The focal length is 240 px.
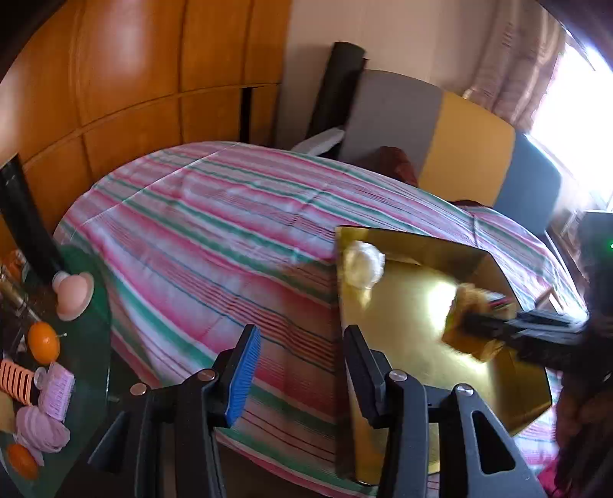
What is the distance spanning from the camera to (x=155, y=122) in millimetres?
559

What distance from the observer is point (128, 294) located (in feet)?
0.753

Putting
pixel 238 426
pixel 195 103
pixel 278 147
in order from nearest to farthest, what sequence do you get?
1. pixel 238 426
2. pixel 195 103
3. pixel 278 147

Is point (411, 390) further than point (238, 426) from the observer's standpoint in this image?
No

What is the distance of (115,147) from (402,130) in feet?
3.490

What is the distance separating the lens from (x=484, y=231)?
44.3cm

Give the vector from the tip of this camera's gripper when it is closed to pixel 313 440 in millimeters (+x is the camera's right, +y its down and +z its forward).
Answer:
(10, 113, 31)

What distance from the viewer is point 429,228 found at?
0.409 metres

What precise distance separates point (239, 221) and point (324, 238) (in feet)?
0.435

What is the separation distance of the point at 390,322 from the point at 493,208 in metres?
0.973

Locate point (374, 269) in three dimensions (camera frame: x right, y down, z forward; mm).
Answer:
(81, 2, 256)

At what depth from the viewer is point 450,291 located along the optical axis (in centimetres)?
29.6

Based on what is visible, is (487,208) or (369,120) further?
(369,120)

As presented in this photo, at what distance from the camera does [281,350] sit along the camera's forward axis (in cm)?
21.8

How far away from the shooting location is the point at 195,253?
293 millimetres

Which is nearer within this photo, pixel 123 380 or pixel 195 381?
pixel 195 381

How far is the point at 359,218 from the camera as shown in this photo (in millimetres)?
394

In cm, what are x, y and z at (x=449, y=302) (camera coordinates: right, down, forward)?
(20.9, 4.9, 28.3)

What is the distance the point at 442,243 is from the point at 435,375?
187 mm

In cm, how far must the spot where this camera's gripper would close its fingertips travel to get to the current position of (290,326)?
11.1

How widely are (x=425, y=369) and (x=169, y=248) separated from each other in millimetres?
358

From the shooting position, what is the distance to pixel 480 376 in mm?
204

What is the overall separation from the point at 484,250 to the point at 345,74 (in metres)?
1.018

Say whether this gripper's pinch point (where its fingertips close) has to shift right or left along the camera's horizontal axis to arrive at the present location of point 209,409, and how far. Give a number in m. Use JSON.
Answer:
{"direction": "left", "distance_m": 0.030}

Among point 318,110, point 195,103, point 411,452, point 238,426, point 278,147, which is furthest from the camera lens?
point 278,147

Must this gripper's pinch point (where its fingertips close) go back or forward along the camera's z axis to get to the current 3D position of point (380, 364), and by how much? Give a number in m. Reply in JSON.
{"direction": "back", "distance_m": 0.050}

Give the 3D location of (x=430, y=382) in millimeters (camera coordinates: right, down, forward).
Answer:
(137, 123, 203)
